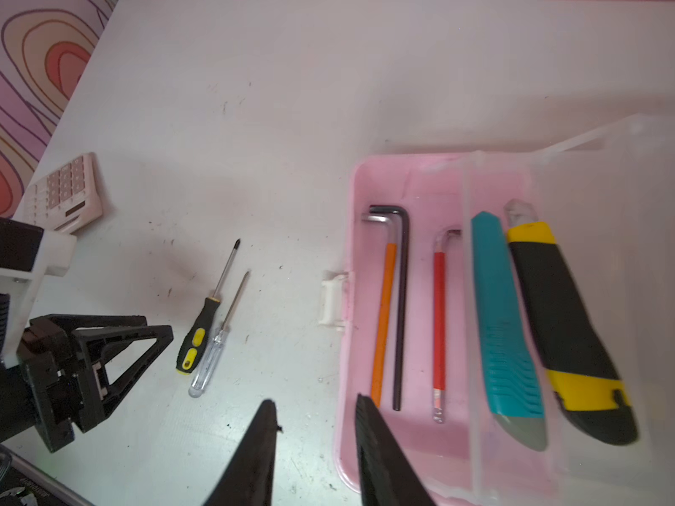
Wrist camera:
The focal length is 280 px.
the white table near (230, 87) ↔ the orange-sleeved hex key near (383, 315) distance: 38.2 cm.
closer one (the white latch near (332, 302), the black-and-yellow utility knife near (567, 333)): The black-and-yellow utility knife.
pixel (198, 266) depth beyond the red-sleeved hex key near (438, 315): 5.4 cm.
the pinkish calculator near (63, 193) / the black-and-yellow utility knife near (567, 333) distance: 60.3 cm.
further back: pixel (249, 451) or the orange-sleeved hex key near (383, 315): The orange-sleeved hex key near (383, 315).
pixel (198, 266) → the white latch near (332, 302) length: 18.5 cm.
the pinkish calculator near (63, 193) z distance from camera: 38.3 cm.
